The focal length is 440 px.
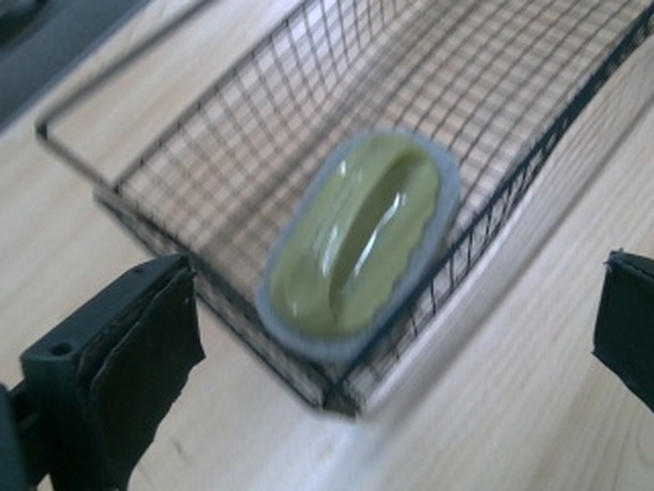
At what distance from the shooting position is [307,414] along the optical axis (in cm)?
22.5

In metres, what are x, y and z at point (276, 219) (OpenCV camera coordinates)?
(-0.030, -0.016, 0.274)

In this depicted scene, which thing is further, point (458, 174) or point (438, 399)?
point (458, 174)

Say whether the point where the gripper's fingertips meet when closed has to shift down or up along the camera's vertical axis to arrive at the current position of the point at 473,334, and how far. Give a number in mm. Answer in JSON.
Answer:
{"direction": "down", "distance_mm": 39}

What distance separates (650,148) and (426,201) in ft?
0.434

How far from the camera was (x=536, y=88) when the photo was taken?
270 millimetres

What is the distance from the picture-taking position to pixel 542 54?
279 millimetres

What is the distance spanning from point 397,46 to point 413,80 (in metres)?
0.035

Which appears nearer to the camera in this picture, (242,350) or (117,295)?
(117,295)

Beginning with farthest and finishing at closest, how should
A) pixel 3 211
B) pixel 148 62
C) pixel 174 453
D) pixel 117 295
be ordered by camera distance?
1. pixel 148 62
2. pixel 3 211
3. pixel 174 453
4. pixel 117 295

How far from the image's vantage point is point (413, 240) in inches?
8.83

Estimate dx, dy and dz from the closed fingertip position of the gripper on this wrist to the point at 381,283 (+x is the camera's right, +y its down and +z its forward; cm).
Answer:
(1.1, 1.2, 10.6)

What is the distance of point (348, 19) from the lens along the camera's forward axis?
332mm

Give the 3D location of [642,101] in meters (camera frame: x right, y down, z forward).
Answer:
(0.185, -0.084, 0.249)

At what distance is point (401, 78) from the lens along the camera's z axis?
0.298 m

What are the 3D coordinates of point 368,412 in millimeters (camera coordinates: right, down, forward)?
(21, 82, 218)

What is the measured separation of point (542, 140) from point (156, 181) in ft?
0.803

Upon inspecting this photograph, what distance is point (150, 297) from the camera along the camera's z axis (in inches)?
2.98

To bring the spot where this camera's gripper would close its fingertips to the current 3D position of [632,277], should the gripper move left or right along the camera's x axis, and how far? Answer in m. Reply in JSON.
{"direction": "right", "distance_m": 0.042}

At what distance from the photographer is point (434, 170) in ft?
0.774

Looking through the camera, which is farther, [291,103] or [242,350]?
[291,103]

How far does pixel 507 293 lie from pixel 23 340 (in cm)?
29.4

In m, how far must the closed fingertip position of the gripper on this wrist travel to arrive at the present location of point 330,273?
0.101

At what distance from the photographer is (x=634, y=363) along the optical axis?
3.23 inches

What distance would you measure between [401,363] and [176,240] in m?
0.149

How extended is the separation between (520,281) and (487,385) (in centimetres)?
5.6

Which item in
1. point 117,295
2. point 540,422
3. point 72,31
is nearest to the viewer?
point 117,295
